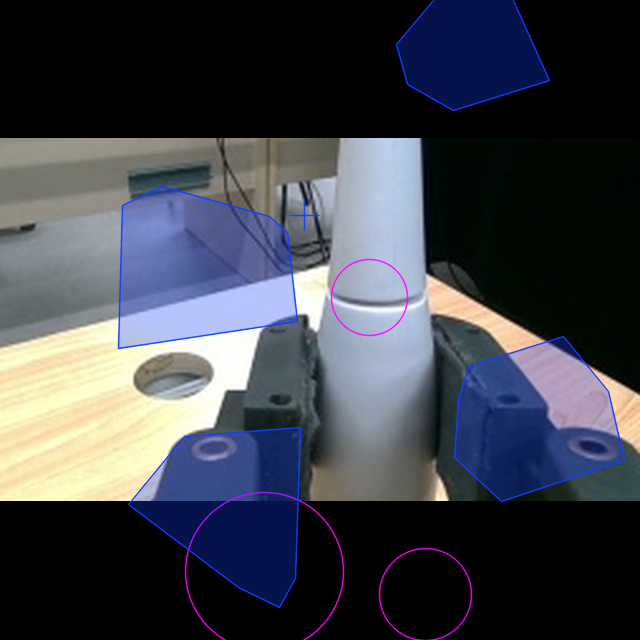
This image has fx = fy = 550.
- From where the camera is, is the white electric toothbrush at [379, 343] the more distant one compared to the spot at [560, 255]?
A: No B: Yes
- A
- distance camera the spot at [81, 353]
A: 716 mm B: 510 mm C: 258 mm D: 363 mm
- D
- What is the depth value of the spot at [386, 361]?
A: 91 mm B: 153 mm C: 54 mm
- A
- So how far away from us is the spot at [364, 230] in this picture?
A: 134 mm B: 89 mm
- B
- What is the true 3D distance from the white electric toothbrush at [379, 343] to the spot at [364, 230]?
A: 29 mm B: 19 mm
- B
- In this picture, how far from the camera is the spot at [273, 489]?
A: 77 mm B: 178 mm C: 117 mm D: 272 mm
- A
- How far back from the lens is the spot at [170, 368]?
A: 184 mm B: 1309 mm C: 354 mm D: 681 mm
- C
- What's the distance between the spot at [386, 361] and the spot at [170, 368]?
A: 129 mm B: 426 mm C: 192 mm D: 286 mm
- D
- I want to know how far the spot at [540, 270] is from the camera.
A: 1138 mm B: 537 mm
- A
